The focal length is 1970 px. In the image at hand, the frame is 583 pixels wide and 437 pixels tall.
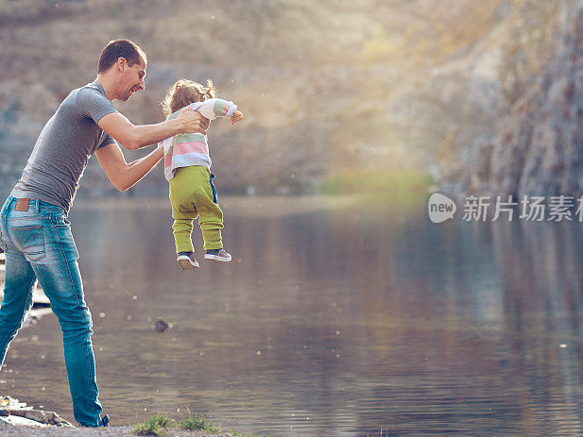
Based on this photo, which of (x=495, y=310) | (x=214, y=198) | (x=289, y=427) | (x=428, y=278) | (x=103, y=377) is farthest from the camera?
(x=428, y=278)

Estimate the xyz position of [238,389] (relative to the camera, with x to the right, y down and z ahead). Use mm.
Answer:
(-714, 2308, 26568)

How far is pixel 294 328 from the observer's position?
36.4m

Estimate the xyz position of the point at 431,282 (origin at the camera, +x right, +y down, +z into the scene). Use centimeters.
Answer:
(346, 159, 4876)

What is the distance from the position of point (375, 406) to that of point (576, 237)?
4352cm

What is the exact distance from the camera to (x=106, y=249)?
2688 inches

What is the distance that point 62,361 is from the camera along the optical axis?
30.8 metres

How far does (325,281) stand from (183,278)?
487cm

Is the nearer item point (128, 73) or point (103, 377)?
point (128, 73)

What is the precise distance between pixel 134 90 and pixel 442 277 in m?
33.8

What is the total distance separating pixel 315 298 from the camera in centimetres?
4437

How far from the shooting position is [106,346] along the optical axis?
3353 centimetres

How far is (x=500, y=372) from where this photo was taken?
1115 inches

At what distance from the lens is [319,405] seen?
80.9ft

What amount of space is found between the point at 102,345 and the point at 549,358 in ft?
26.0

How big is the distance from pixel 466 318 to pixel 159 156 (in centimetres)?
2146

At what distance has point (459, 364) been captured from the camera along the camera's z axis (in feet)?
96.7

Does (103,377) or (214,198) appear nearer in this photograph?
(214,198)

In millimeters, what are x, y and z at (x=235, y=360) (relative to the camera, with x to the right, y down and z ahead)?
(-874, 2221, 30846)

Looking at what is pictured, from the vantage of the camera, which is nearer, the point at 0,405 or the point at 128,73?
the point at 128,73

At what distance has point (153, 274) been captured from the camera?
5524 cm

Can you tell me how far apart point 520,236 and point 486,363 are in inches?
1639

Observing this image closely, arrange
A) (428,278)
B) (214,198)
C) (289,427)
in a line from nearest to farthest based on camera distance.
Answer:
(214,198) → (289,427) → (428,278)
